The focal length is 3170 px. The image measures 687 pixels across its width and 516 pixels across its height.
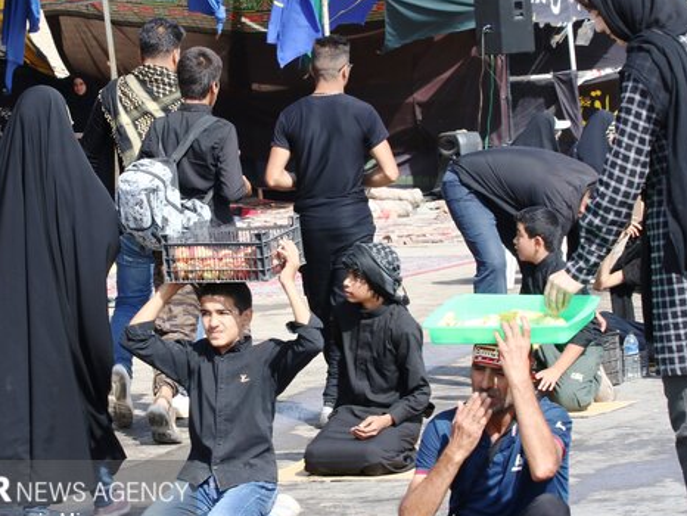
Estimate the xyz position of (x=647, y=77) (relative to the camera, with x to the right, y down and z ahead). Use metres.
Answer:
(0.88, -0.52, 9.14)

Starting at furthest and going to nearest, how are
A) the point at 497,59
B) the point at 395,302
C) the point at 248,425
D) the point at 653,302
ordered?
the point at 497,59 → the point at 395,302 → the point at 248,425 → the point at 653,302

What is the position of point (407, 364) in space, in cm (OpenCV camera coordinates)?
(29, 48, 1427)

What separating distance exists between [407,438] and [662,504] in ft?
7.23

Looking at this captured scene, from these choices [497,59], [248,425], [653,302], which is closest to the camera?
[653,302]

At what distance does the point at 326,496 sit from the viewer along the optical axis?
44.0 ft

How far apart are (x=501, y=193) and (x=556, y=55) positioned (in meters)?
31.9

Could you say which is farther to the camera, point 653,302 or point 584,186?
point 584,186

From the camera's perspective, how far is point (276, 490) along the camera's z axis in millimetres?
11946

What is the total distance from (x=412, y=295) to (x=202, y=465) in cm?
1437

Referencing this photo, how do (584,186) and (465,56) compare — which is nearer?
(584,186)

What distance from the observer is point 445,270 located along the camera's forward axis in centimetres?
3017

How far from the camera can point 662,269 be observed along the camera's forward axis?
9.42 metres

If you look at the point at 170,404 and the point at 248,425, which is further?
the point at 170,404

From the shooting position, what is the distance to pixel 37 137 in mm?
12353

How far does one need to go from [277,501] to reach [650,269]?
10.0ft

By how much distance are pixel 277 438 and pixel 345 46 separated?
2.05m

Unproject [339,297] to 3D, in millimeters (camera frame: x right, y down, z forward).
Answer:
(-18, 189, 15363)

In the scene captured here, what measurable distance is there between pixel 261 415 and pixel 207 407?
21cm

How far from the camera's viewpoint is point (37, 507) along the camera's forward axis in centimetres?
1243

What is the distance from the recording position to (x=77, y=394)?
1252cm

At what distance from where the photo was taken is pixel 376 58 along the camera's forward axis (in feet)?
152

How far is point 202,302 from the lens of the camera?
39.5 feet
